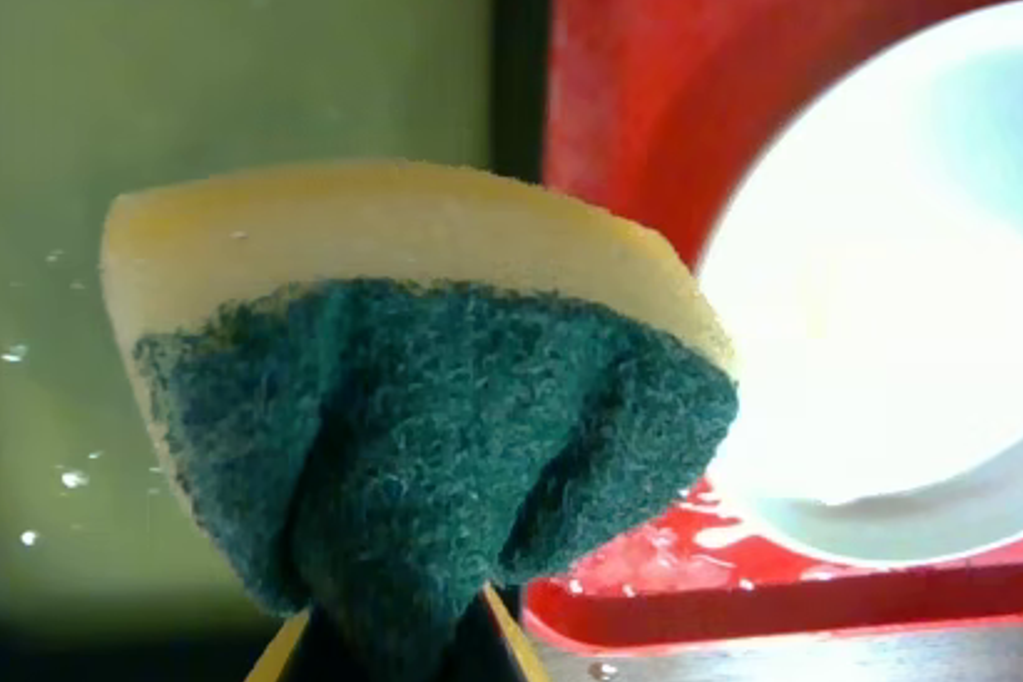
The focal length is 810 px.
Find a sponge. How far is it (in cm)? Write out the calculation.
Position in the image: (426, 354)
Edge pixels: (201, 526), (565, 197)
Span in pixels = √((565 − 201)² + (526 − 197)²) = 491 px
Real span ≈ 4.8 cm
Distance from the camera = focal length × real span ÷ span in pixels = 810 × 4.8 ÷ 491 = 7.9 cm
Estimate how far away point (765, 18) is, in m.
0.229
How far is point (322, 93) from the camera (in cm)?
22.3
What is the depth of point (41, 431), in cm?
25.3
